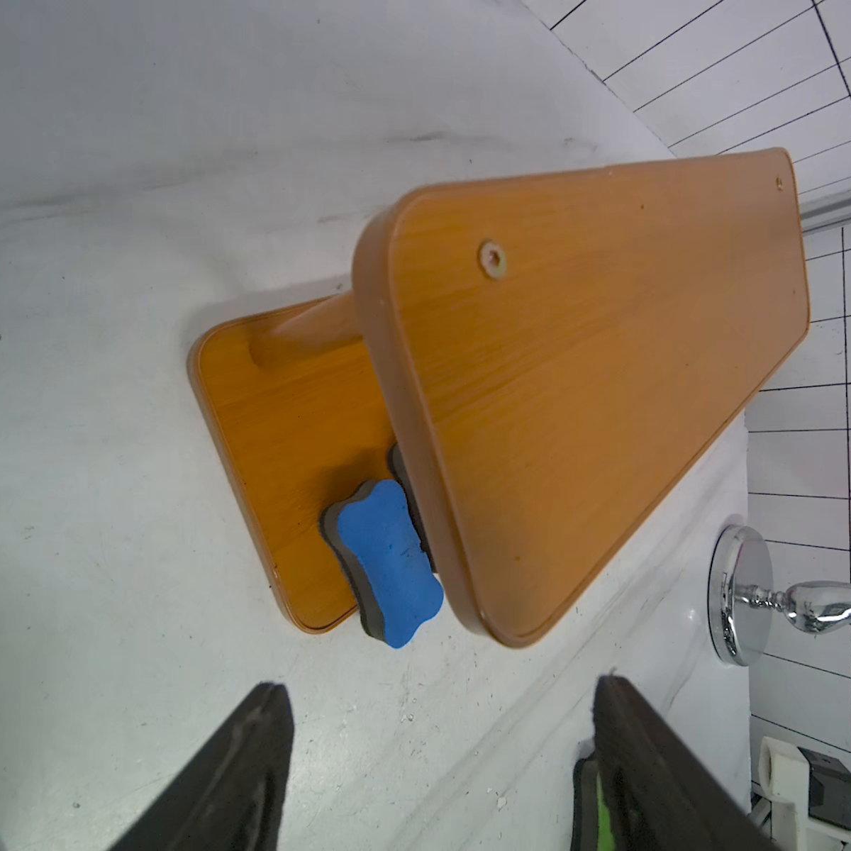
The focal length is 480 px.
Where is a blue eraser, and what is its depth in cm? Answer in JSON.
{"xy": [365, 524], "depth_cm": 21.8}
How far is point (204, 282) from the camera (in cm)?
20.1
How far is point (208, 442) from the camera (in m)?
0.20
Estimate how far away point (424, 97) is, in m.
0.28
